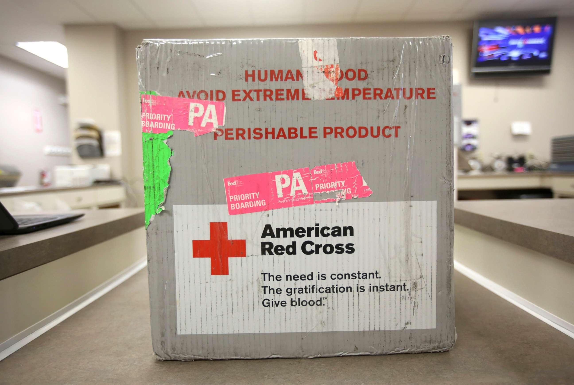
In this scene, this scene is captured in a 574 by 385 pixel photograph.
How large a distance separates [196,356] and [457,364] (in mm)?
406

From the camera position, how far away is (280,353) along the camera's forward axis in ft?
1.70

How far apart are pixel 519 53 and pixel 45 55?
5382 millimetres

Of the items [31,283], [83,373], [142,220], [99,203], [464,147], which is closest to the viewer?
[83,373]

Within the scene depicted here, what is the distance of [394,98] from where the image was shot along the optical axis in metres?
0.51

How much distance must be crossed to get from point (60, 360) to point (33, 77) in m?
5.55

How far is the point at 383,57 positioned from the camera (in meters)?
0.50

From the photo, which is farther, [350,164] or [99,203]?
[99,203]

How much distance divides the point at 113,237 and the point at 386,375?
2.53 ft

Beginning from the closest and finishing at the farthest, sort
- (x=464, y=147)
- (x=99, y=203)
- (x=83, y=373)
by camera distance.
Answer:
(x=83, y=373) → (x=99, y=203) → (x=464, y=147)

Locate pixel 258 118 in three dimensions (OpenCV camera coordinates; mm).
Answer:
(-46, -119, 509)

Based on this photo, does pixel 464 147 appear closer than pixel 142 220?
No

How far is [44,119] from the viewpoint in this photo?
16.0ft

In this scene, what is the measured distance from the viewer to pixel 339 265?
1.70ft

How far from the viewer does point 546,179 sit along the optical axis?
107 inches

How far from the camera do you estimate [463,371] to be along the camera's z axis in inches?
18.1

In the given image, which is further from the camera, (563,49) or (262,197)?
(563,49)

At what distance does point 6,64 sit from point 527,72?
20.0 feet

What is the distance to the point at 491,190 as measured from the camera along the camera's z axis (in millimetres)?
3332

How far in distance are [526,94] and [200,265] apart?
3.94m

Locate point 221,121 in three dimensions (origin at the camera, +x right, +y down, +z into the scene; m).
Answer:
(-0.10, -0.11, 0.51)

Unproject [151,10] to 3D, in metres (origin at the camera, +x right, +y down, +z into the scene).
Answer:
(-1.22, -1.64, 2.84)

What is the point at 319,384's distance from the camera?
0.44 m
